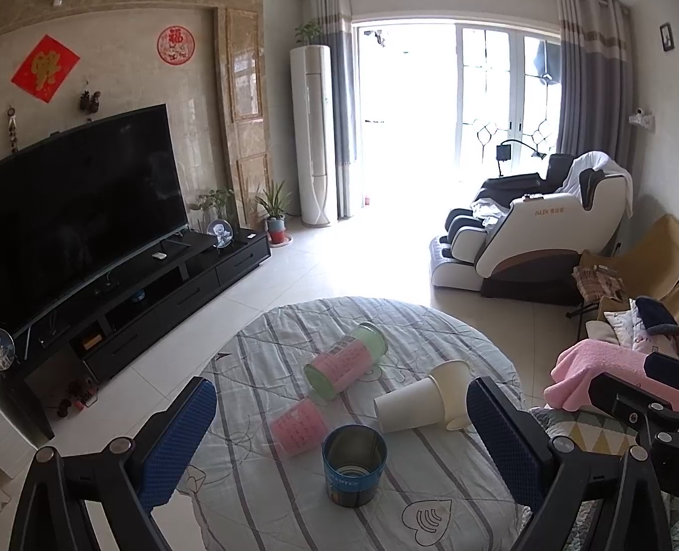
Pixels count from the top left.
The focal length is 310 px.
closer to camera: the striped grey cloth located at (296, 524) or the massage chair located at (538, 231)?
the striped grey cloth
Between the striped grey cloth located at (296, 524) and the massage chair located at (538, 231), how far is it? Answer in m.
~1.76 meters
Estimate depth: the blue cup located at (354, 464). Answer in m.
~0.31 meters
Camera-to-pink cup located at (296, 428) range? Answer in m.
~0.35 meters
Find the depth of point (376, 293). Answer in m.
~1.93 meters
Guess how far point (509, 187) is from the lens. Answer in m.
~1.89 meters
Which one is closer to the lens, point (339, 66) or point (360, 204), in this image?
point (339, 66)
